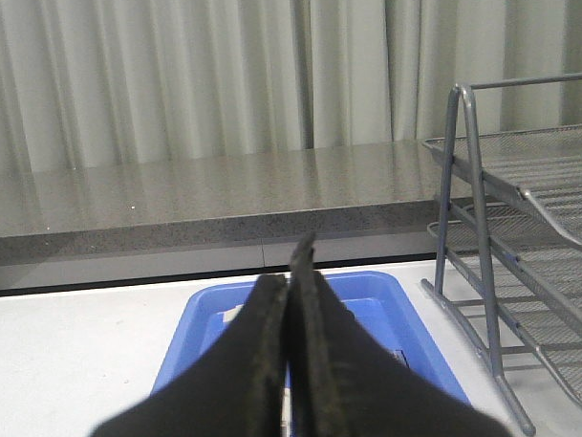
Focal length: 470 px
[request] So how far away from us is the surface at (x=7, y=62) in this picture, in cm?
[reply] 114.4 cm
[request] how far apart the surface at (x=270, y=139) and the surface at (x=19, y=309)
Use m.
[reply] 0.727 m
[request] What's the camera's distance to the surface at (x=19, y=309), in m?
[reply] 0.668 m
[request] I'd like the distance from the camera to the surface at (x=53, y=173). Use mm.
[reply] 1169 mm
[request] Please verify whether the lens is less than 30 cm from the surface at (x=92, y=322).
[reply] no
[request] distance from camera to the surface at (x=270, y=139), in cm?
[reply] 122.4 cm
